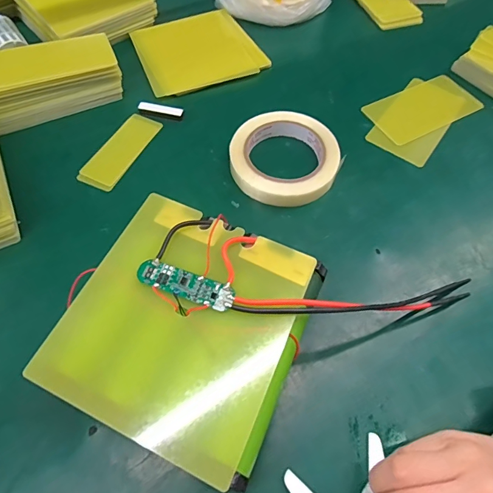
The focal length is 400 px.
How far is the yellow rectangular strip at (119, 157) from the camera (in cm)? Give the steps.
Edge pixels: (147, 117), (91, 186)
True size ≈ 9.7 cm
Size in pixels = √((147 - 91)² + (186 - 117)²) = 89 px
Depth = focal length · true size / size in pixels = 400 · 9.7 / 89 = 43.6 cm
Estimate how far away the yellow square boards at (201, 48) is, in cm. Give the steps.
Edge pixels: (142, 67), (250, 37)
True size ≈ 15.0 cm
Size in pixels = √((250 - 142)² + (67 - 37)²) = 112 px
Depth = focal length · true size / size in pixels = 400 · 15.0 / 112 = 53.6 cm
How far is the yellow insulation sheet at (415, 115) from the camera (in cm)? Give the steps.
Edge pixels: (362, 110), (482, 105)
True size ≈ 14.7 cm
Size in pixels = √((482 - 362)² + (110 - 105)²) = 120 px
Depth = focal length · true size / size in pixels = 400 · 14.7 / 120 = 49.0 cm
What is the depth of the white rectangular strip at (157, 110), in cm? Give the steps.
Edge pixels: (138, 105), (183, 114)
True size ≈ 5.4 cm
Size in pixels = √((183 - 138)² + (114 - 105)²) = 46 px
Depth = focal length · true size / size in pixels = 400 · 5.4 / 46 = 47.0 cm
